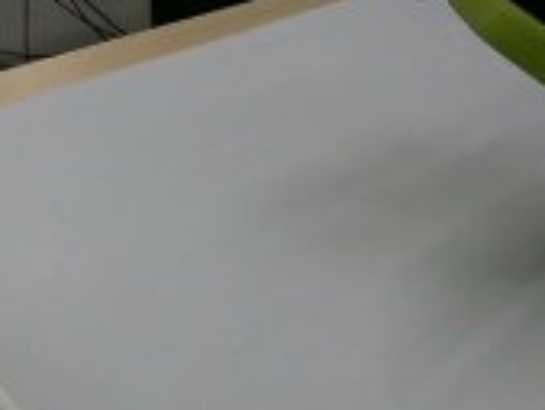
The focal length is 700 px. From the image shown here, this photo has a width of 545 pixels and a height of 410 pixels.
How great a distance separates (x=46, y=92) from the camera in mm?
461

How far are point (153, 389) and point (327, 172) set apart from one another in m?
0.188

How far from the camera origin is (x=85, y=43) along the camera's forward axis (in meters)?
2.216

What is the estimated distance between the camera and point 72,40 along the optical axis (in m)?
2.187

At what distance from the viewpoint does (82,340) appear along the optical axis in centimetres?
26.6

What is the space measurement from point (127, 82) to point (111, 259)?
0.205 m

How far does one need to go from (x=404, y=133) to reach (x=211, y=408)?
0.254 m

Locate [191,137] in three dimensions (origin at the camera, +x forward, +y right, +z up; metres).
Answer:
(0.422, -0.049, 0.040)

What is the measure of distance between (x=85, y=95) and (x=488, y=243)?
0.269 meters

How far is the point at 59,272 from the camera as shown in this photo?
30.0 centimetres

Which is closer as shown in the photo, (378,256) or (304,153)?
(378,256)

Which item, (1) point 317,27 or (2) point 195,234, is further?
(1) point 317,27

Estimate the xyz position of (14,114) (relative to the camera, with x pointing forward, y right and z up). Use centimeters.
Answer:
(43.0, -16.2, 5.7)

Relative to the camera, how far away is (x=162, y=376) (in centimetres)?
25.4

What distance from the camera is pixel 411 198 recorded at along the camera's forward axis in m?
0.382

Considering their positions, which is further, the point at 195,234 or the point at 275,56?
the point at 275,56

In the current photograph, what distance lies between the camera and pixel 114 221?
339 millimetres

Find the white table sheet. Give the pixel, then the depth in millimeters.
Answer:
(285, 292), 304 millimeters
